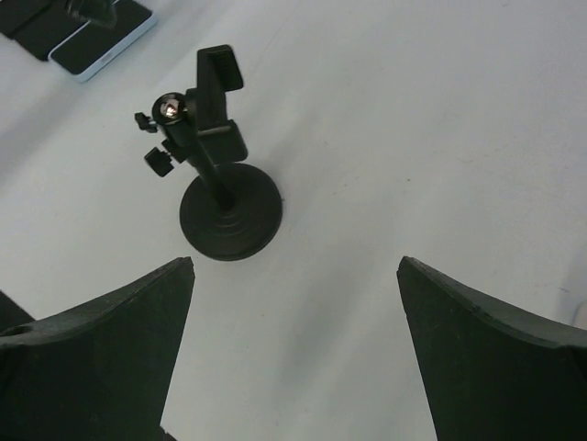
Input: The bare phone stand at [224, 198] left of the gripper? Reply YES or NO.
Output: YES.
Input: Tell me whether the jaws would still fall short of the bare phone stand at [224, 198] once pushed 20 centimetres along their axis. Reply YES or NO.
Output: NO.
